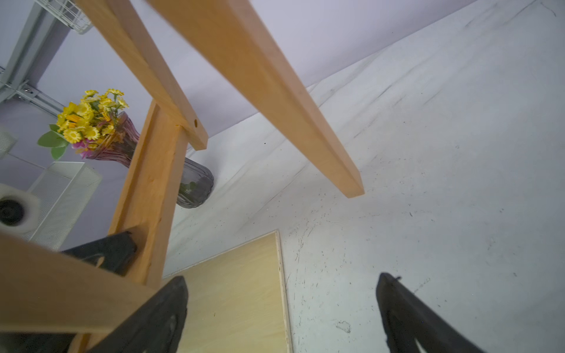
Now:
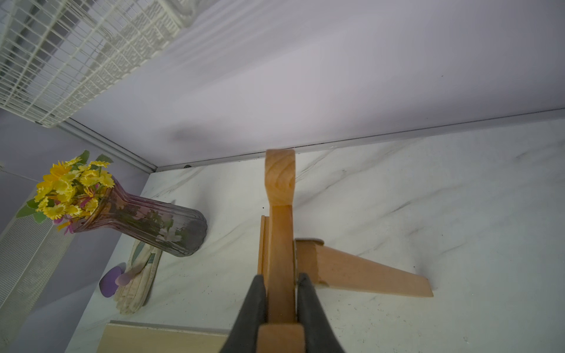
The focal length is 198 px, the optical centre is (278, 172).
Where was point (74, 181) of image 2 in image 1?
[92, 106]
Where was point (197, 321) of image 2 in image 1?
[212, 251]
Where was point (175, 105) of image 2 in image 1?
[176, 70]
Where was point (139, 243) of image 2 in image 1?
hidden
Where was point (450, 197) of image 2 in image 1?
[422, 69]
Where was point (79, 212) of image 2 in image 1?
[96, 135]
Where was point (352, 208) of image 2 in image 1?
[344, 109]
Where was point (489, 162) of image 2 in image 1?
[446, 36]
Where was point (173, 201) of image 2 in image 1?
hidden
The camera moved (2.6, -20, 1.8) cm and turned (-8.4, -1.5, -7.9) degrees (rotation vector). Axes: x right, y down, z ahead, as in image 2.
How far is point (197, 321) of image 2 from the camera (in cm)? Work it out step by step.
Match in image 1: (212, 251)
Lens distortion: small, but non-square pixels can throw off triangulation
Depth ≈ 37.8 cm
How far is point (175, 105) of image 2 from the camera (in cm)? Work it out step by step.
Match in image 1: (176, 70)
Lens distortion: small, but non-square pixels can throw off triangulation
Depth ≈ 43.9 cm
